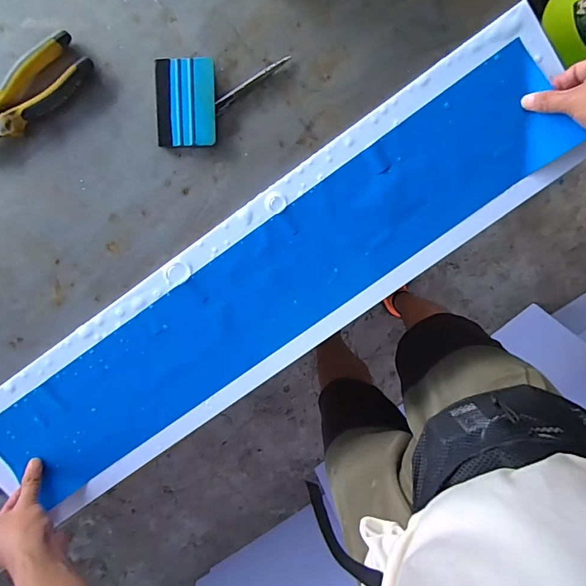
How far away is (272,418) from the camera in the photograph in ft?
4.524

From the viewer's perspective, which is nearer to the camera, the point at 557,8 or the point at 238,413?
the point at 557,8

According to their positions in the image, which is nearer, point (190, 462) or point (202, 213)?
point (202, 213)

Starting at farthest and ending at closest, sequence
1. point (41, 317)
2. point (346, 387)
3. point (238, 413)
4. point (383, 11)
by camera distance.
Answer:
1. point (238, 413)
2. point (346, 387)
3. point (41, 317)
4. point (383, 11)

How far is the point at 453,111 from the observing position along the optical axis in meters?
0.489

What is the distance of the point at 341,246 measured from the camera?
1.699 feet

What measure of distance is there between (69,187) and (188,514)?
1.304 m

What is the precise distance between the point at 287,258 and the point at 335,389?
38.8 cm

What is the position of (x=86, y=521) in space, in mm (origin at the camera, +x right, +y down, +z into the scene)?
(-694, 764, 1397)

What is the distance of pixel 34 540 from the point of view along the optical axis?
0.460 metres

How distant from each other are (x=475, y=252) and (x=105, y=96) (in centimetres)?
116.7

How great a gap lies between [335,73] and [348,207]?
6.24 inches

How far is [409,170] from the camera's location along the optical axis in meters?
0.503

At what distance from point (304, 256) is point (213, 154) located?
0.549 ft

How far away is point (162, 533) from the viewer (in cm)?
144.4

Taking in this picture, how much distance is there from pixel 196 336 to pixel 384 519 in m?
0.322

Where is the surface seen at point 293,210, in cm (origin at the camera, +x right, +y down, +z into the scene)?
(0.0, -10.3, 50.3)

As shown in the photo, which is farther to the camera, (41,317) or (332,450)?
(332,450)

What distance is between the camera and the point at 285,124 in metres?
0.484

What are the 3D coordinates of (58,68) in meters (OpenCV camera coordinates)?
(-0.270, -0.258, 0.446)

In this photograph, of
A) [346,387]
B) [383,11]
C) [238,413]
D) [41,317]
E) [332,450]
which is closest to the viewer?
[383,11]

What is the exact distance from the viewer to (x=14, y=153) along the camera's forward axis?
46.7cm

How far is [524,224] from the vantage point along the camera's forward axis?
4.195 ft
